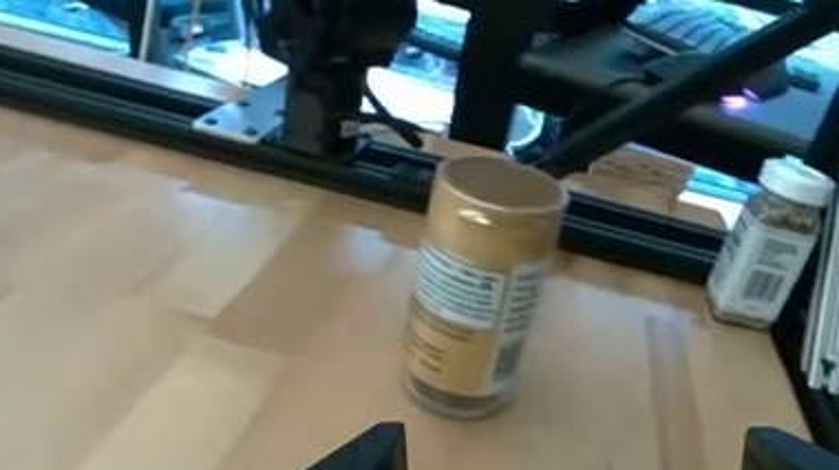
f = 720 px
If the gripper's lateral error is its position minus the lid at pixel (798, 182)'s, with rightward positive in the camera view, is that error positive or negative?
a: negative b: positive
a
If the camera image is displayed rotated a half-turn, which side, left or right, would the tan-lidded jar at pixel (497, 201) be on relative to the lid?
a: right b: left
a
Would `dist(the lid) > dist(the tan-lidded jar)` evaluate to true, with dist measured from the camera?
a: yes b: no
a
